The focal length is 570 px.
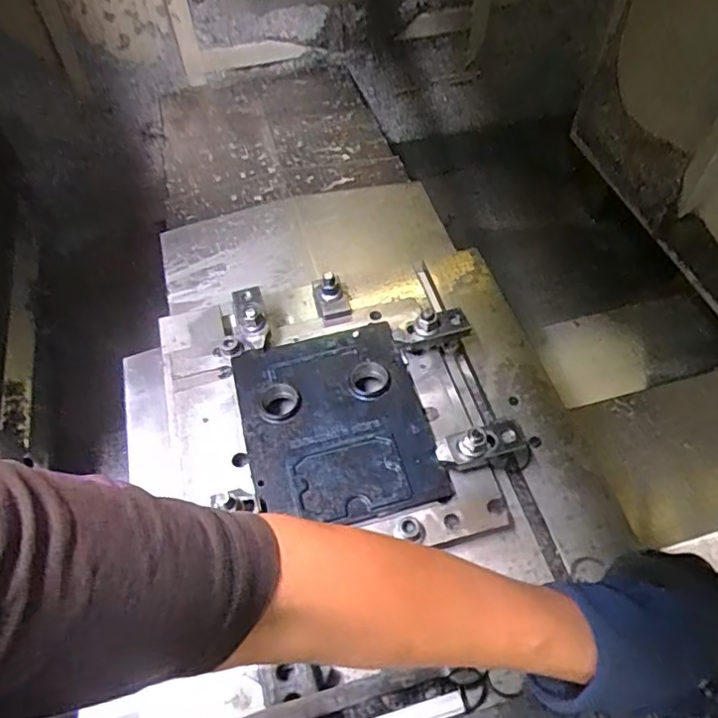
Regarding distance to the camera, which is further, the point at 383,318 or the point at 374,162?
the point at 374,162

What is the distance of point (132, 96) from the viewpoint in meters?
1.396

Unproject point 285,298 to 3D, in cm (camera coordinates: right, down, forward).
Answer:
(-10.9, -9.0, 84.8)

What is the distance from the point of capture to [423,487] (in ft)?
2.077

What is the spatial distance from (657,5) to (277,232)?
38.71 inches

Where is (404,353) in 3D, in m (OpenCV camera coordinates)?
(0.058, -0.007, 0.742)

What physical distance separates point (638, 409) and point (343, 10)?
102.8cm

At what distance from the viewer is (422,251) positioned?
982 mm

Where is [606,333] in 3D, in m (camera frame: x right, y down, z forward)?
(0.550, -0.056, 1.276)

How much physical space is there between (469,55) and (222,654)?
1.495 meters

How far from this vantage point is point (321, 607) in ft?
0.904

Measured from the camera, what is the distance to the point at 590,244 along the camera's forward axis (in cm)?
146.3

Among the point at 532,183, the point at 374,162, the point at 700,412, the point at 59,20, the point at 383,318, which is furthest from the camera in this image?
the point at 532,183

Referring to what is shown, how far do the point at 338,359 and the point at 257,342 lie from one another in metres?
0.107

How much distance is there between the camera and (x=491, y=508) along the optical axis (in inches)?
25.17

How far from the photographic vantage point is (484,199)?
5.215ft

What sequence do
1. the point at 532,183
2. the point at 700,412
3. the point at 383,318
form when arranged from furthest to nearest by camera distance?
the point at 532,183 → the point at 700,412 → the point at 383,318

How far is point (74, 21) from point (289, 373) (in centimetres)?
111.1

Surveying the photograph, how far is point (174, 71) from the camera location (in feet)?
4.342

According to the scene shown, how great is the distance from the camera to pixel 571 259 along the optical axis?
1.478 meters

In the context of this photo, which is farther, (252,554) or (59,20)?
(59,20)

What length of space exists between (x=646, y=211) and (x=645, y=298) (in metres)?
0.195

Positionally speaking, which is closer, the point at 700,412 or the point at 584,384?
the point at 700,412
